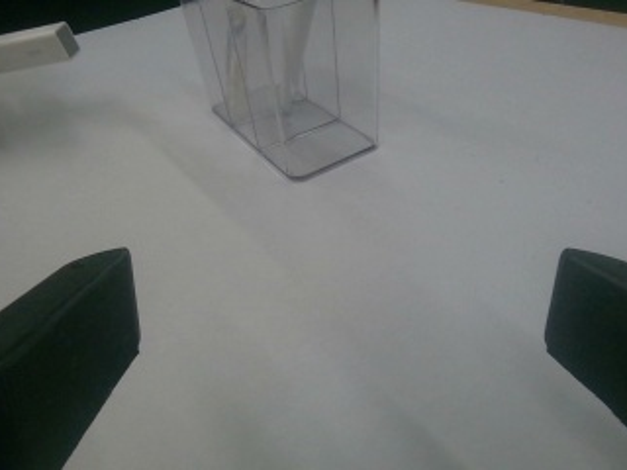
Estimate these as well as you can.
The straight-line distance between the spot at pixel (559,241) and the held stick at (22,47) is 33.6 centimetres.
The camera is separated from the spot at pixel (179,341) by 15.9 centimetres.
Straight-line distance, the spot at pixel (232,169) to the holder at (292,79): 7.2 centimetres.
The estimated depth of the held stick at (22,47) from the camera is 27.4 centimetres.
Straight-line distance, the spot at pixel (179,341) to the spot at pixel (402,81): 24.5 centimetres.
